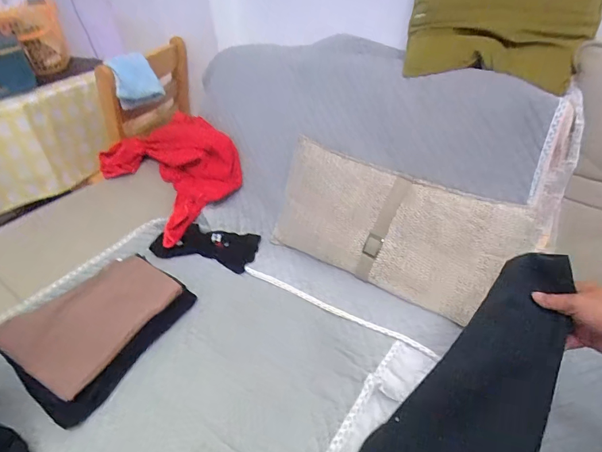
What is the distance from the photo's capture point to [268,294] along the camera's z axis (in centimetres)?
97.5

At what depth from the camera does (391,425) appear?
575mm

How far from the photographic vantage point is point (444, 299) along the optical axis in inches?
34.38

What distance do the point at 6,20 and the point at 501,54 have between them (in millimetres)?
1619

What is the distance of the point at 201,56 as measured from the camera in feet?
5.500

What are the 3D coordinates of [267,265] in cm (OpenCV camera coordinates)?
(-9.0, 10.7, 106.7)

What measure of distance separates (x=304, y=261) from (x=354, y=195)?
0.233 meters

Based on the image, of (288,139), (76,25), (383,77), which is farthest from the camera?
(76,25)

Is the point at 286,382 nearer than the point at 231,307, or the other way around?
the point at 286,382

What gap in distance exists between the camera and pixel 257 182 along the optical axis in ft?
3.960

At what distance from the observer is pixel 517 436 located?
48.7cm

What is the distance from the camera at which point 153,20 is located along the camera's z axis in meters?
1.623

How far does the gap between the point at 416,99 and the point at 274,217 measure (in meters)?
0.514

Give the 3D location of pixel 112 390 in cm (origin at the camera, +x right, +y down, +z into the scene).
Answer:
(-37.4, 32.6, 77.8)

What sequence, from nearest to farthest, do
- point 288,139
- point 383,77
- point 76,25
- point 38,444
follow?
1. point 38,444
2. point 383,77
3. point 288,139
4. point 76,25

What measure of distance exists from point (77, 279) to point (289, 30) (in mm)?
1017

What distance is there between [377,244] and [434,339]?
0.816ft

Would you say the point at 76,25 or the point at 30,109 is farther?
the point at 76,25

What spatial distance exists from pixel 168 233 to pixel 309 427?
0.659m

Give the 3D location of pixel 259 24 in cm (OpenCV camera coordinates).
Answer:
(-14.4, -70.6, 137.2)

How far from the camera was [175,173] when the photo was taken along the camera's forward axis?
124.8cm

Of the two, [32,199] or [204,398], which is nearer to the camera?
[204,398]

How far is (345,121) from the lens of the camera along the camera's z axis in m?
1.080
